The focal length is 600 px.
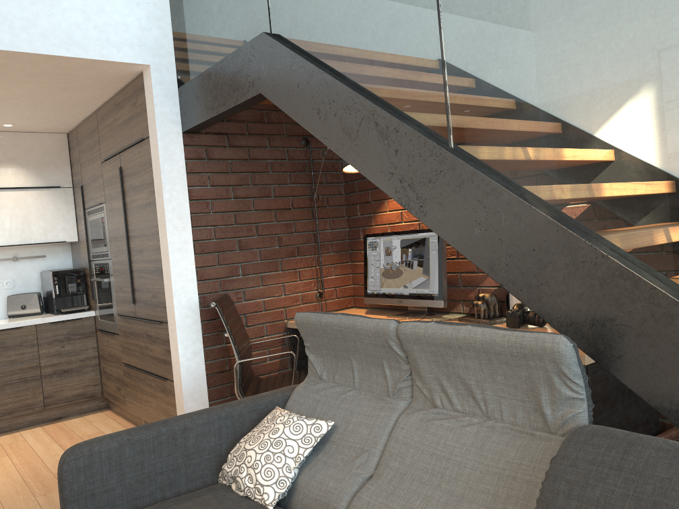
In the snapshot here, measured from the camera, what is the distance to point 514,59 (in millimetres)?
1772

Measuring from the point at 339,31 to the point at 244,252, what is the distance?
5.95ft

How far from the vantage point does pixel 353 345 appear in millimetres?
2242

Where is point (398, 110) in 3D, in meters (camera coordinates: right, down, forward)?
(0.22, -0.53, 2.18)

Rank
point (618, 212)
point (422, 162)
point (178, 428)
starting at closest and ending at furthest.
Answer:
point (618, 212)
point (422, 162)
point (178, 428)

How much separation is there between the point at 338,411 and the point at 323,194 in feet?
7.49

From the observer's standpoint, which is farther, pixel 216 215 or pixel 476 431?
pixel 216 215

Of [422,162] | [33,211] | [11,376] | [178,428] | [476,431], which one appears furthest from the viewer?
[33,211]

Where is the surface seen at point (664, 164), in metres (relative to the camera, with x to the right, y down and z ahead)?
(0.79, -0.22, 1.46)

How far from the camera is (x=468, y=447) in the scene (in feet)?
5.68

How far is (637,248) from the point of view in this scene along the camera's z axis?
1.53 m

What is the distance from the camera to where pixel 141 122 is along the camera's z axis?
3.74 metres

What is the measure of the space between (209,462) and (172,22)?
2.70 meters

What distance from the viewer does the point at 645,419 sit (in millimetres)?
2553

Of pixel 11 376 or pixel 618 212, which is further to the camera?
pixel 11 376

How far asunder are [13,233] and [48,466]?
2.07m

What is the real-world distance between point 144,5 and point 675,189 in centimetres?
315

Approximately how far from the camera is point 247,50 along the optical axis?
2.92 meters

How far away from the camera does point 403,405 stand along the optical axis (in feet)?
6.70

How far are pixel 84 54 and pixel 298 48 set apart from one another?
1413mm

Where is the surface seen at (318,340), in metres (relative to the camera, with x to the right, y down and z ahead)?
(-0.09, 0.35, 2.43)

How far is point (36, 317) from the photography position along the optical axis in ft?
16.1

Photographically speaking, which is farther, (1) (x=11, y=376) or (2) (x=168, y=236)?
(1) (x=11, y=376)
